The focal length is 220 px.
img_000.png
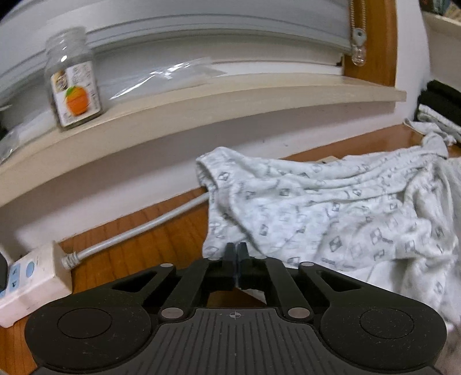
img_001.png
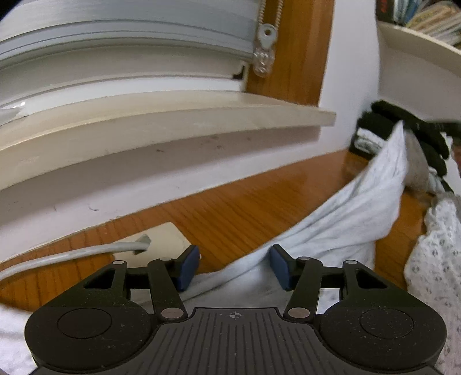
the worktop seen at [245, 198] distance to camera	10.6 inches.
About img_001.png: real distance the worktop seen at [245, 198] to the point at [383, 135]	21.1 inches.
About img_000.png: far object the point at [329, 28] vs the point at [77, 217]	The point at [329, 28].
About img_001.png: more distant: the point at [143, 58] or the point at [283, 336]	The point at [143, 58].
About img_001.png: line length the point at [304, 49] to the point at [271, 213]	9.9 inches.
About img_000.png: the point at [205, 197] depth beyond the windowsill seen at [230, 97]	1.6 inches.
